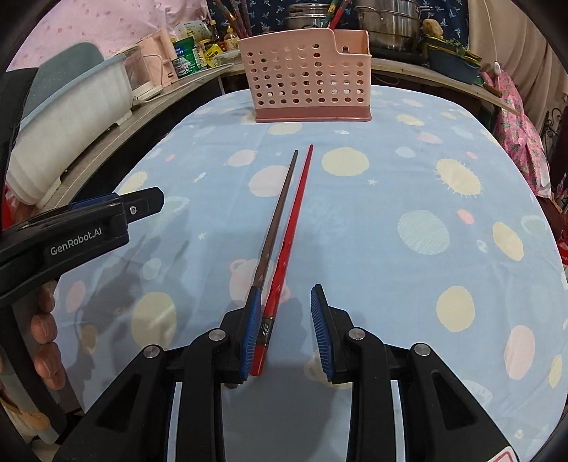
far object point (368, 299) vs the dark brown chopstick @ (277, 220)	the dark brown chopstick @ (277, 220)
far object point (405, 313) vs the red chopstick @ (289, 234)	the red chopstick @ (289, 234)
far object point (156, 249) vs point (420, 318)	point (156, 249)
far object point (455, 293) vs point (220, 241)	point (220, 241)
